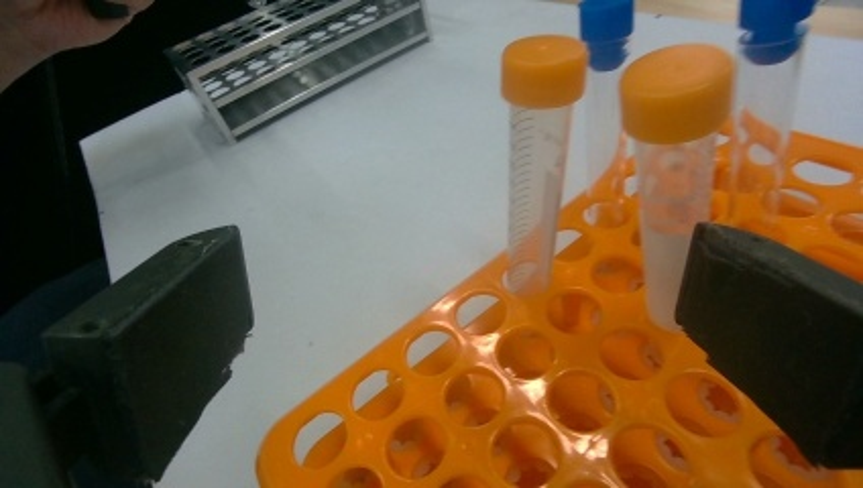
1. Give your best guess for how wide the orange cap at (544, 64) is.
Around 1.9 centimetres, I'd say.
